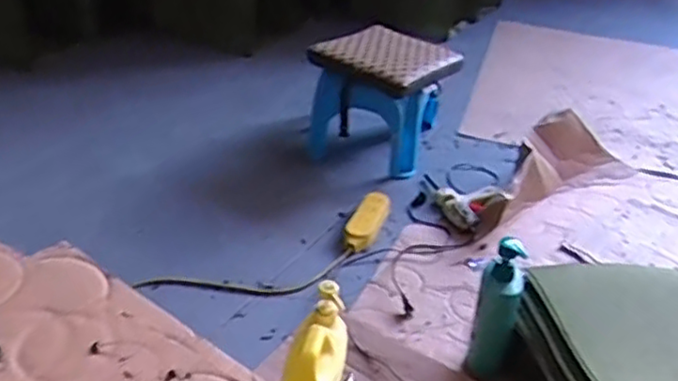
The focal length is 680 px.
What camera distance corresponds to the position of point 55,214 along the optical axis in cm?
140.6

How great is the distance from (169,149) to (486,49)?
1.252m

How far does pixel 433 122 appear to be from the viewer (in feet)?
5.861

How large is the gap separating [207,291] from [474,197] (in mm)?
639

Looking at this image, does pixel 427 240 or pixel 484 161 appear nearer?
pixel 427 240

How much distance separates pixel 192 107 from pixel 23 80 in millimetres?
613

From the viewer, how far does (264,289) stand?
4.142 feet

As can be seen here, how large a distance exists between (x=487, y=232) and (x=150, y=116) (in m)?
0.860

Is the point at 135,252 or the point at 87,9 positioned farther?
the point at 87,9

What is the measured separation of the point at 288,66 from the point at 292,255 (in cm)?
82.3

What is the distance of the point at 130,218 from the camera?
142.6 cm

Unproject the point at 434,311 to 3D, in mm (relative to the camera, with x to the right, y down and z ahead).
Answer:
(175, 221, 1246)

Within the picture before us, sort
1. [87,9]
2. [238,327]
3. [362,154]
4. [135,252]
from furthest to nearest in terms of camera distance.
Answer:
[87,9]
[362,154]
[135,252]
[238,327]

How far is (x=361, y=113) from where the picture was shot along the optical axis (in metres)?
1.591

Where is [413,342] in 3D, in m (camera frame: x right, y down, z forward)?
(0.130, 0.264, 1.184)

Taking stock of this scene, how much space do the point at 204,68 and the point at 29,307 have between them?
149.6 centimetres

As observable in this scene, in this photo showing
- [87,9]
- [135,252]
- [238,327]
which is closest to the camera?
[238,327]

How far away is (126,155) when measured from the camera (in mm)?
1518

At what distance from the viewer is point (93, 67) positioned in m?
2.068

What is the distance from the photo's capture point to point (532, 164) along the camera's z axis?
4.750 feet

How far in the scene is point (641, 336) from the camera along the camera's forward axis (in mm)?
965

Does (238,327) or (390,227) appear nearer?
(238,327)

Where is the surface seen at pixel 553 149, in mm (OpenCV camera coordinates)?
(529, -101, 1674)
